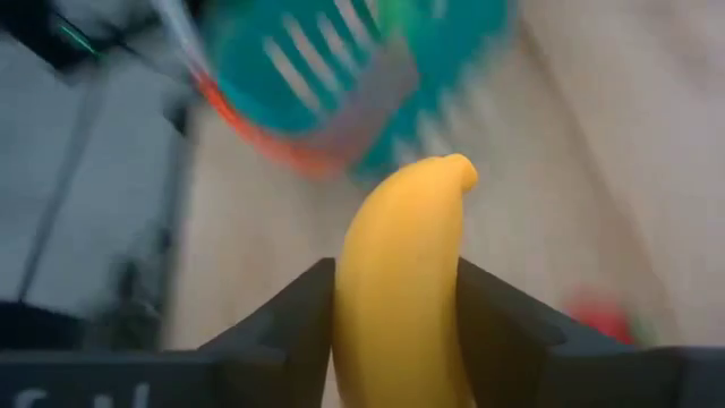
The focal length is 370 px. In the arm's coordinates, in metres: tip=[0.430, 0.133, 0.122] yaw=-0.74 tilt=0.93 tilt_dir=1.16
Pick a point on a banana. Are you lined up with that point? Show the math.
Banana: pixel (397, 353)
Where the gripper would land if lowered vertically: (394, 268)
Gap right in the picture ≈ 0.004 m
Gap up in the picture ≈ -0.026 m
Picture right, in the arm's axes = (cos(yaw), sin(yaw)) = (cos(-0.74), sin(-0.74)) = (0.738, -0.674)
Picture up, in the arm's axes = (-sin(yaw), cos(yaw)) = (0.674, 0.738)
Move = gap right * picture right + gap up * picture up = 0.004 * (0.738, -0.674) + (-0.026) * (0.674, 0.738) = (-0.015, -0.022) m
New position = tip + move = (0.430, 0.133) + (-0.015, -0.022) = (0.415, 0.111) m
Length of the move = sqrt((-0.015)^2 + (-0.022)^2) = 0.027 m
Lined up (within 0.02 m)? 0.027 >= 0.02, so no
